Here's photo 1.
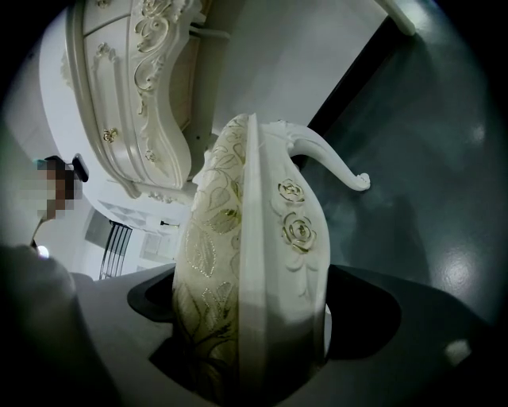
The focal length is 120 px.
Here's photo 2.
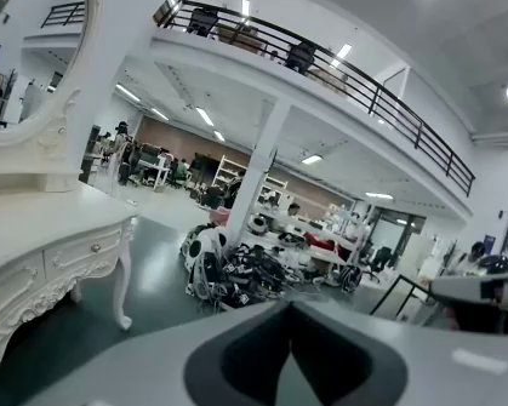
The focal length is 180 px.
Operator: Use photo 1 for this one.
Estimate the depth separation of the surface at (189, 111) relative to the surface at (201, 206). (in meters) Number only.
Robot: 0.256
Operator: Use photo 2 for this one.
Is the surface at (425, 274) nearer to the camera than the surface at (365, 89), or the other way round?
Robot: surface at (365, 89)
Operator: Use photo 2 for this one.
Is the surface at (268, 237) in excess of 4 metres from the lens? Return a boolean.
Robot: false
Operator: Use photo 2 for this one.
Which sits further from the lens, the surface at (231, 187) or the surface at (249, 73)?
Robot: surface at (231, 187)
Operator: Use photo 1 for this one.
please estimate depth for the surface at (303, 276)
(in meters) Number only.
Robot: 0.072
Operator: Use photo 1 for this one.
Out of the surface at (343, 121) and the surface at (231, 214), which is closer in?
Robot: surface at (231, 214)
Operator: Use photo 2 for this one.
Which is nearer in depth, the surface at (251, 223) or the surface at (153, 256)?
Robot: surface at (153, 256)
